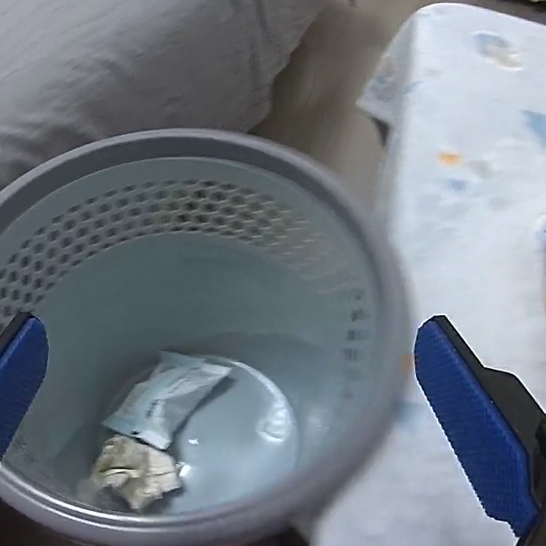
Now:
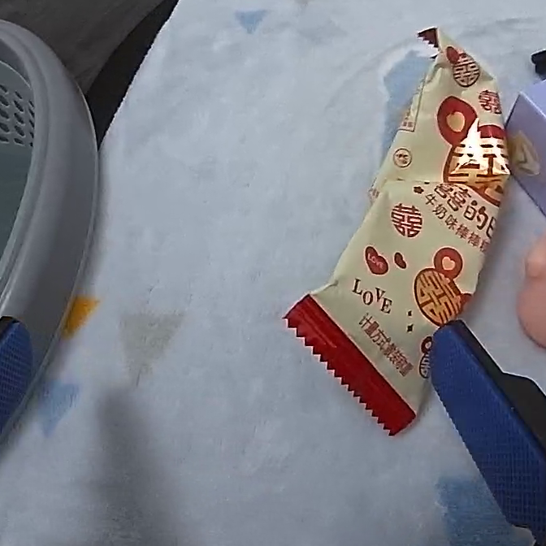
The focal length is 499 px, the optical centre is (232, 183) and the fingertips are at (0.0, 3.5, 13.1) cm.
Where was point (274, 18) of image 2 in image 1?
[471, 187]
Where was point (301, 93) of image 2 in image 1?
[500, 242]
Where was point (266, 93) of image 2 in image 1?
[482, 240]
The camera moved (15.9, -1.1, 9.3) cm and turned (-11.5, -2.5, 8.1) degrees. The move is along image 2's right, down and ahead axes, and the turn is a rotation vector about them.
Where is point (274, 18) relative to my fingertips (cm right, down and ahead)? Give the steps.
In image 1: (471, 187)
Lens distortion: too large to triangulate
Depth by eye ≈ 21.6 cm
Right of the camera ≈ 1.9 cm
Down from the camera ≈ -7.4 cm
Offset = (right, down, depth) − fingertips = (1.9, -7.4, 21.6) − (0.0, 3.5, 13.1) = (1.9, -10.9, 8.5) cm
Between the fingers? no
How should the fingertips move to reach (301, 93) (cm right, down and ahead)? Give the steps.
In image 1: (500, 242)
Lens distortion: too large to triangulate
Depth by eye ≈ 18.8 cm
Right of the camera = (x − centre x) × depth / focal length = (301 − 232) × 18.8 / 499 = 2.6 cm
Down from the camera = (y − centre y) × depth / focal length = (93 − 183) × 18.8 / 499 = -3.4 cm
Offset = (right, down, depth) − fingertips = (2.6, -3.4, 18.8) − (0.0, 3.5, 13.1) = (2.6, -6.9, 5.7) cm
Between the fingers? no
